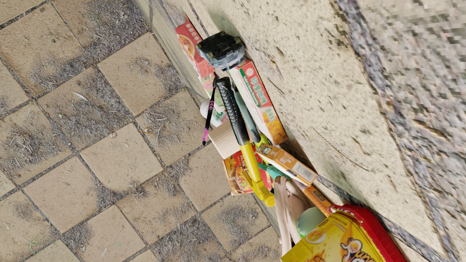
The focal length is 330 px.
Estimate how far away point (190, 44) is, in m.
0.80
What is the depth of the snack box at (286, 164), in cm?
59.8
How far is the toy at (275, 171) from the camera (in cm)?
77.8
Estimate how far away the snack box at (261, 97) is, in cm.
56.0
